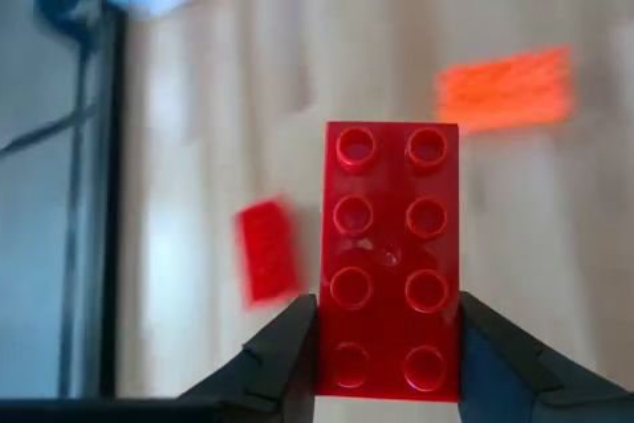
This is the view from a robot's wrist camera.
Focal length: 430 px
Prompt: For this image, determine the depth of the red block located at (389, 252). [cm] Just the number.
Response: 9.6

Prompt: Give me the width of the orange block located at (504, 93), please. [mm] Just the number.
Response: 35

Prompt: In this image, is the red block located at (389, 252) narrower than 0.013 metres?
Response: no

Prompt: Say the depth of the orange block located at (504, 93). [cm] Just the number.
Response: 22.3

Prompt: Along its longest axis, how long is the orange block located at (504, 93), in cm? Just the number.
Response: 6.5

